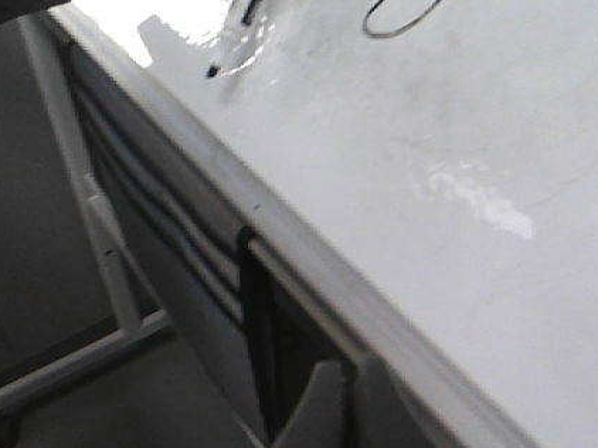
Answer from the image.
Input: Along the viewing direction, how far away is the point at <240, 114>?
Output: The depth of the point at <240, 114> is 37.6 centimeters.
Input: Estimate how far the point at <240, 114> lies from the point at <85, 382> in the physical scene.
Output: Taking depth into account, the point at <85, 382> and the point at <240, 114> are 120.3 centimeters apart.
Input: distance from the point at <91, 332> to the point at <58, 207>?
Output: A string stretched from the point at <91, 332> to the point at <58, 207> would measure 31.5 centimeters.
Input: If I drew a straight line from the point at <286, 21> to the point at <493, 179>, how long would it be?
Output: The 3D distance between the point at <286, 21> and the point at <493, 179> comes to 16.0 centimeters.
Input: Which is the more faraway one, the point at <286, 21> or the point at <85, 382>?
Output: Between the point at <286, 21> and the point at <85, 382>, the object deeper in the scene is the point at <85, 382>.
Input: The point at <493, 179> is how far from the camera?
Output: The camera sees the point at <493, 179> at a depth of 25.7 centimeters.
Input: Depth of the point at <58, 207> from the viewer?
Output: Measured from the camera, the point at <58, 207> is 118.9 centimeters away.
Input: Of the point at <91, 332> and the point at <539, 148>, which is a longer way from the camera?
Output: Out of the point at <91, 332> and the point at <539, 148>, the one further from the camera is the point at <91, 332>.
